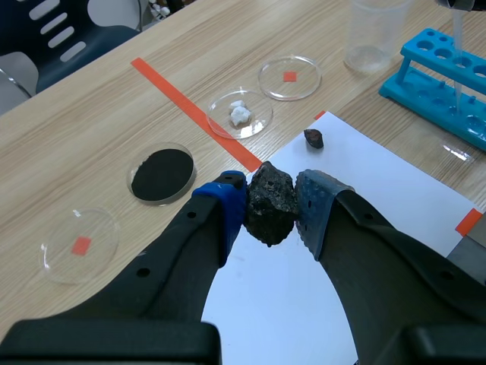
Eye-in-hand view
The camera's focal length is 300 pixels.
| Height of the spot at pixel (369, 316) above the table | 7.8 inches |
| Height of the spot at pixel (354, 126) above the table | 0.0 inches |
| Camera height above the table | 12.0 inches |
